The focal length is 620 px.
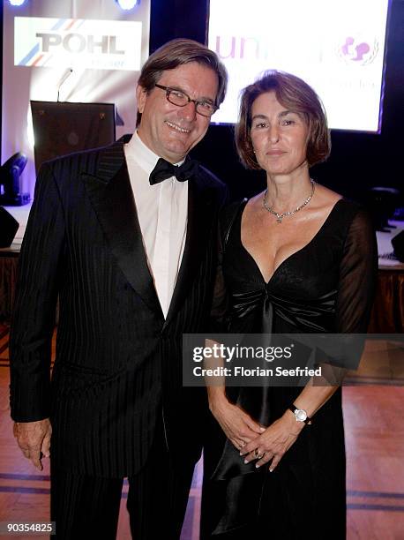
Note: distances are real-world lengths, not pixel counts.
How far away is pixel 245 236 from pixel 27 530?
148cm

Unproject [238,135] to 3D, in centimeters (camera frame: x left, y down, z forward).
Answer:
(-11, -41, 189)

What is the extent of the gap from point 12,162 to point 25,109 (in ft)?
3.33

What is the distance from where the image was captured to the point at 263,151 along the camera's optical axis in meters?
1.74

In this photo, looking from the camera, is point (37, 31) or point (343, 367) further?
point (37, 31)

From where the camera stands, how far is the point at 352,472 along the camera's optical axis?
309cm

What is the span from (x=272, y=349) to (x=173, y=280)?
13.6 inches

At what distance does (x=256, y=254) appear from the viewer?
5.82ft

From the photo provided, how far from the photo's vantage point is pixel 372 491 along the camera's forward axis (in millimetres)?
2896

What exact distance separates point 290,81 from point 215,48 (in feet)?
20.7

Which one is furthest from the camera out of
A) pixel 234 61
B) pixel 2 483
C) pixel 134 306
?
pixel 234 61

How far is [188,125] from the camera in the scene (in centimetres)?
173

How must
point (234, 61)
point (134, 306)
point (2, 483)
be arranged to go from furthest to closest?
point (234, 61)
point (2, 483)
point (134, 306)

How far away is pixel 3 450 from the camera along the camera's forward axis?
316 cm

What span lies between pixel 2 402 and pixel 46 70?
5606mm

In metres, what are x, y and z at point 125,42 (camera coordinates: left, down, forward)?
(0.97, -2.89, 7.91)

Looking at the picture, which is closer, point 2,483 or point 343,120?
point 2,483

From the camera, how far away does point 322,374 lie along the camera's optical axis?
169cm

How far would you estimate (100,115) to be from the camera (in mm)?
6855

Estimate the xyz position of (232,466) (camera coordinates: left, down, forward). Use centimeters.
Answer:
(-9, 55, 175)

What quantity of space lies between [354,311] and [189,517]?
4.78 ft

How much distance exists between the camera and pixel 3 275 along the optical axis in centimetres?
507
